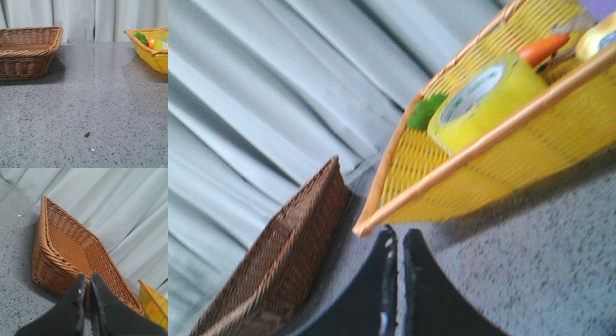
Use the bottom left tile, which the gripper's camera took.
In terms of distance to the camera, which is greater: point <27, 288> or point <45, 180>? Point <45, 180>.
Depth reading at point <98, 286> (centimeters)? 9.2 centimeters.
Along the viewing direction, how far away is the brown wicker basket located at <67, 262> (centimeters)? 23.0 centimeters.
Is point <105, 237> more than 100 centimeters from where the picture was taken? No.
